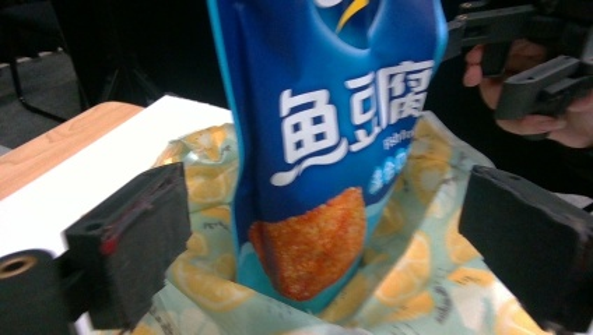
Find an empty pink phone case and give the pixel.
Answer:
This image doesn't seem to have an empty pink phone case in it.
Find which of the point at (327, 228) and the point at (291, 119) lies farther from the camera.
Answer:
the point at (327, 228)
